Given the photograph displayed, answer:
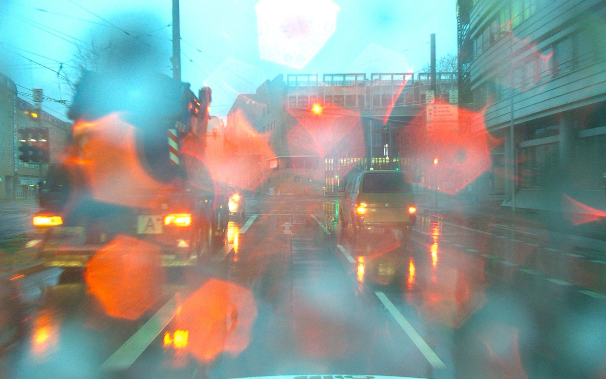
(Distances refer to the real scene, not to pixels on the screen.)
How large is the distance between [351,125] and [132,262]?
29.6 m

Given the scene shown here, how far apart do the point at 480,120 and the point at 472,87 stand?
2.23m

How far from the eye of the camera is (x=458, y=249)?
35243mm

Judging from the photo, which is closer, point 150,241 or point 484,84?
point 150,241

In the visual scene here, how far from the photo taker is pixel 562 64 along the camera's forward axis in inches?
852

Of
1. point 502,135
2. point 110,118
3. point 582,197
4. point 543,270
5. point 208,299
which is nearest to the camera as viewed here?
point 208,299

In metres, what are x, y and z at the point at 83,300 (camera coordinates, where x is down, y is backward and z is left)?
(1.71, -8.02, 3.53)

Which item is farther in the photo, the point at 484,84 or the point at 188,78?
the point at 484,84

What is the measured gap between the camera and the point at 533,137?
27267 mm

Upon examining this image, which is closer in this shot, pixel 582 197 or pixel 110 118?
pixel 110 118

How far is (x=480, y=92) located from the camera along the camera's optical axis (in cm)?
3468

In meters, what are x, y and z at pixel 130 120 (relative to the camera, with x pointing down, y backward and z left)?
(-1.09, -8.78, 3.05)

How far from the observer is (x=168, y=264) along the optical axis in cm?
838

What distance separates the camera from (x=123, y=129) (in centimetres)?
882

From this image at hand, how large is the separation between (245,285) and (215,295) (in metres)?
0.53

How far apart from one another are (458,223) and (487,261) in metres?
3.05

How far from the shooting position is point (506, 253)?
112ft

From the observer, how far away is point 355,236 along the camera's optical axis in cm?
1487

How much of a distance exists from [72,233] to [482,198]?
3428 cm

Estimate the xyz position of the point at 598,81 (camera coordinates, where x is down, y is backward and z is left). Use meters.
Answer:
(-3.76, -19.28, -10.99)

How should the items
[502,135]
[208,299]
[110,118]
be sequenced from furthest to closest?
[502,135], [110,118], [208,299]

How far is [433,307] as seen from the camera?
35354 millimetres

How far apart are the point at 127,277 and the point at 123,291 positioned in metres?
0.25
